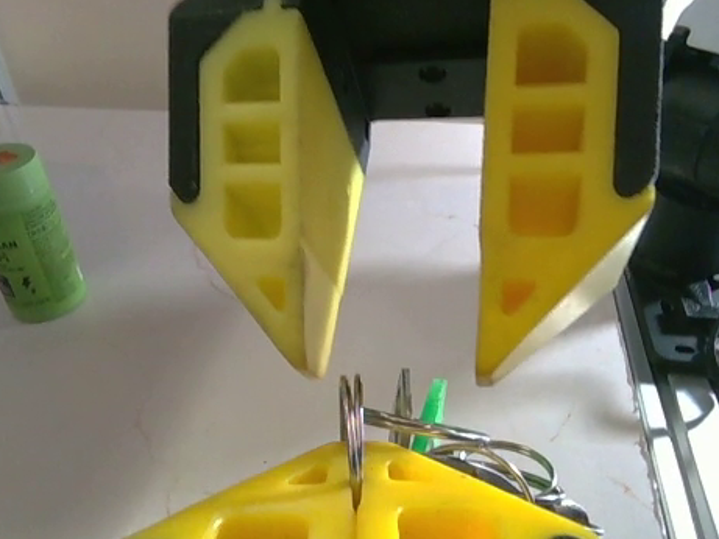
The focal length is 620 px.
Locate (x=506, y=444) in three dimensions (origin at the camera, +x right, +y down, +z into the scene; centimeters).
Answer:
(7.1, 8.5, 30.1)

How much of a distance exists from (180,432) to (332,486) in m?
0.270

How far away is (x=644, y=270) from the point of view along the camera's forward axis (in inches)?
15.76

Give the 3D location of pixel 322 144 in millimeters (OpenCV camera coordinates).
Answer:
(-7, -24, 117)

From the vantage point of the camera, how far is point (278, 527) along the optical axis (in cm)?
7.4

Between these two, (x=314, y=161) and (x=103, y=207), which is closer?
(x=314, y=161)

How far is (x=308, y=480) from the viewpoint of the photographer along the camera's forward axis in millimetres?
82

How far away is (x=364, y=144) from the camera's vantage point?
155 mm

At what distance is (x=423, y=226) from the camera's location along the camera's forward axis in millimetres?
475

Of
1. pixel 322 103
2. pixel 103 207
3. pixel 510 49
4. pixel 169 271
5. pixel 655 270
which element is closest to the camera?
pixel 510 49

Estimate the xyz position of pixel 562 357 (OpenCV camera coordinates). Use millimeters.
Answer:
(118, 51, 360)

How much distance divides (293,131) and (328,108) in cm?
2.1

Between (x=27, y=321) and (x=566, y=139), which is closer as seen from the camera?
(x=566, y=139)

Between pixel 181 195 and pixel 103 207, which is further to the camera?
pixel 103 207

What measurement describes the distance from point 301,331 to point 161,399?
267 mm

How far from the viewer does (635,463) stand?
0.302m

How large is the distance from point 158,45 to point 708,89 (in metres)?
0.613

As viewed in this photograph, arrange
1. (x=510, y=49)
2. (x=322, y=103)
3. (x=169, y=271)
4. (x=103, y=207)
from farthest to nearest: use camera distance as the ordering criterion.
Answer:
(x=103, y=207), (x=169, y=271), (x=322, y=103), (x=510, y=49)

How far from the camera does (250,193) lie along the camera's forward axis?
0.348ft

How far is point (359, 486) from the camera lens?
0.078m

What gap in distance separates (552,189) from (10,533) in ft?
0.981

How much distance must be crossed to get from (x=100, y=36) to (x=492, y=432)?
26.42 inches

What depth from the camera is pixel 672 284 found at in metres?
0.392
